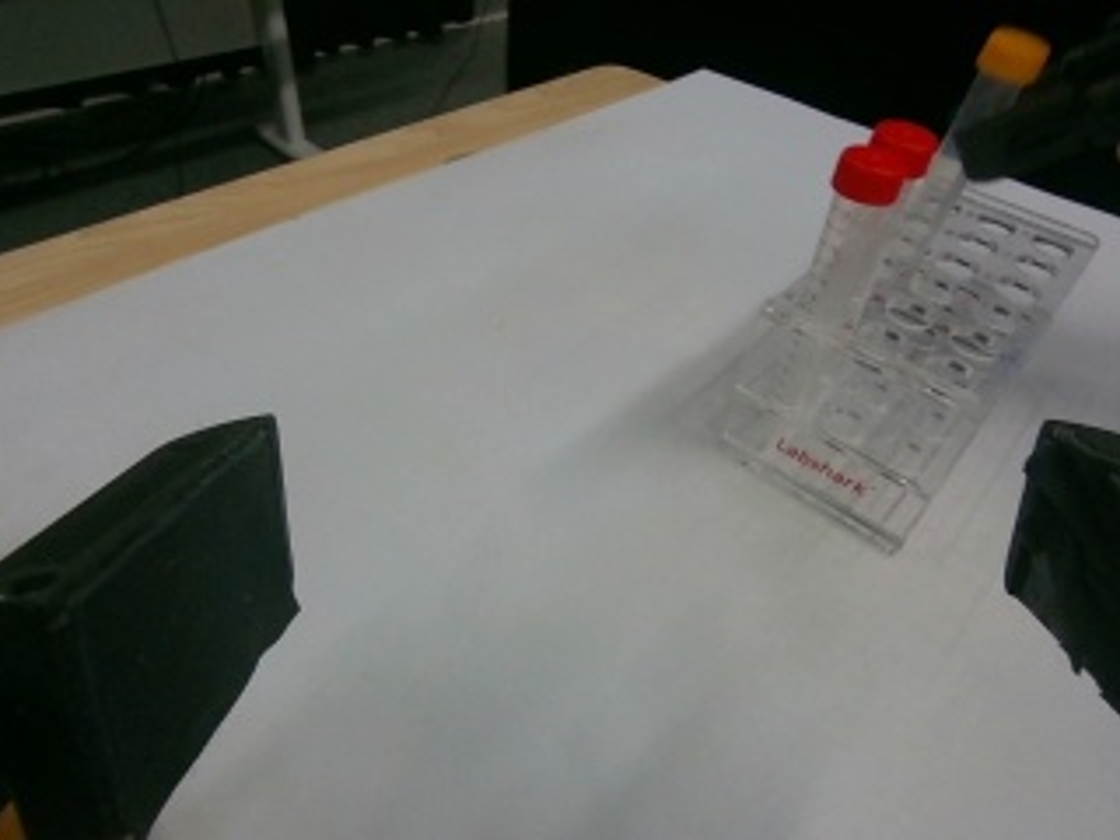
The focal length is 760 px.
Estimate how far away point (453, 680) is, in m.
0.231
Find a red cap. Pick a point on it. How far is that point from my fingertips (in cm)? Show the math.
Where the fingertips would meet: pixel (642, 471), depth ≈ 11.4 cm
Red cap: pixel (869, 176), depth ≈ 22.7 cm
Forward = object depth − fingertip depth = 22.7 − 11.4 = 11.3 cm
Right of the fingertips ≈ 7.8 cm
Down from the fingertips ≈ -8.1 cm
Total distance = √(forward² + right² + down²) = √(11.3² + 7.8² + (-8.1)²) = 15.9 cm
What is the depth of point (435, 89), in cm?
215.5
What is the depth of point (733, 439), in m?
0.310
